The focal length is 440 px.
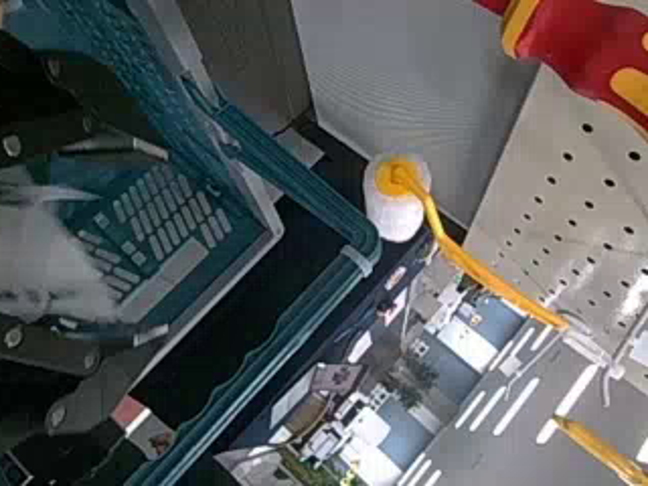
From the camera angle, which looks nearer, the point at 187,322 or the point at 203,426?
the point at 203,426

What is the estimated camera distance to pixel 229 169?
29.6 centimetres

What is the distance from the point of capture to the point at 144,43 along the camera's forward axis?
21.8 centimetres

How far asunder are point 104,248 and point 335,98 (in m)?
0.292

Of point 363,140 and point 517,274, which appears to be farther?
point 363,140

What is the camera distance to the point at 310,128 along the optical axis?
58.3cm

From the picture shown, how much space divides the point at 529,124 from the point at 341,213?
0.489ft

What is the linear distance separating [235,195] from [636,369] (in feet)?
1.336

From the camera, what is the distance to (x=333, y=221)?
0.211 m

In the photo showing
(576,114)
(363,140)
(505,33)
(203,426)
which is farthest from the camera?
(363,140)

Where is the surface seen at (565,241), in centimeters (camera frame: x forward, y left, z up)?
(33.2, -19.0, 0.1)

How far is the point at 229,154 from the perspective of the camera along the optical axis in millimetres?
265

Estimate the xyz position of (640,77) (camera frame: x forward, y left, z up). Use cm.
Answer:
(10.9, -8.3, 4.3)

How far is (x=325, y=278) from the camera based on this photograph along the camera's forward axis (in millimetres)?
201

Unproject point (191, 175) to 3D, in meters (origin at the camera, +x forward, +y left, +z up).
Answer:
(0.403, 0.118, 0.061)

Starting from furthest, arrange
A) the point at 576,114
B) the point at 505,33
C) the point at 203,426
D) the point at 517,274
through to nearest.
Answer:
1. the point at 517,274
2. the point at 576,114
3. the point at 203,426
4. the point at 505,33

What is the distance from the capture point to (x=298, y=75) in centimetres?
51.4

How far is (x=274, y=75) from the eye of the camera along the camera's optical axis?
19.00 inches

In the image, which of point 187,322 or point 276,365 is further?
point 187,322

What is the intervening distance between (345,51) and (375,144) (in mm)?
127

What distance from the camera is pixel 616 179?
0.817 feet

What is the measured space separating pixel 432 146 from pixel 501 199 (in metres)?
0.103

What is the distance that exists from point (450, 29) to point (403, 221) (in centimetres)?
13.8
